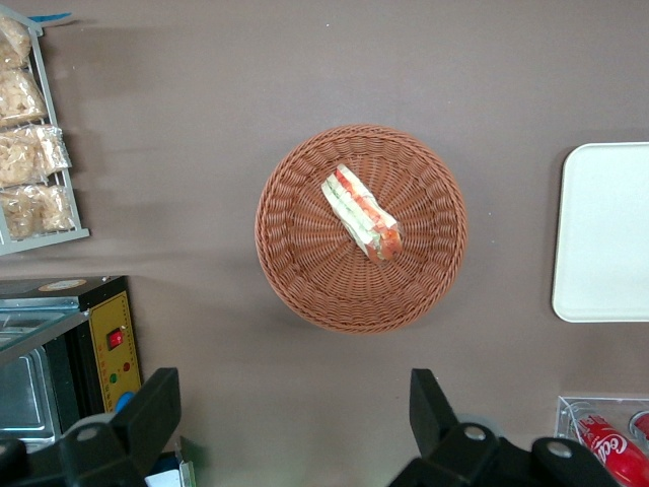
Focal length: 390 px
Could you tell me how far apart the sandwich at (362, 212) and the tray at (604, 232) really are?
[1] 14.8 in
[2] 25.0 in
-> 1
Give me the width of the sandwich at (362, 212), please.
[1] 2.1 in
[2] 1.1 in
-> 1
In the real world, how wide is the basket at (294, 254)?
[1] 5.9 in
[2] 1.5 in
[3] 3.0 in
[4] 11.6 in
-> 4
